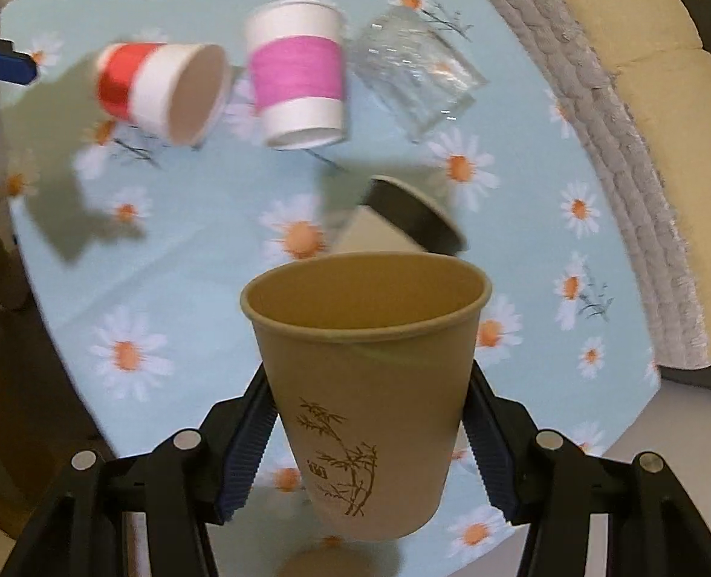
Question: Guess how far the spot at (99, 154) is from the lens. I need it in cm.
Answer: The spot at (99, 154) sits about 23.1 cm away.

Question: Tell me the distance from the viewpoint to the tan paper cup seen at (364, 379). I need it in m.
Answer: 0.079 m from the camera.

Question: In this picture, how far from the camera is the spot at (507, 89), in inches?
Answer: Maybe 11.5 in.

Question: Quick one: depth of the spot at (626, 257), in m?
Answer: Close to 0.322 m.

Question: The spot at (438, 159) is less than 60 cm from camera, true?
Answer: yes

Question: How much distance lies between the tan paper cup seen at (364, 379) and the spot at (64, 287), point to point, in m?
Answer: About 0.275 m.

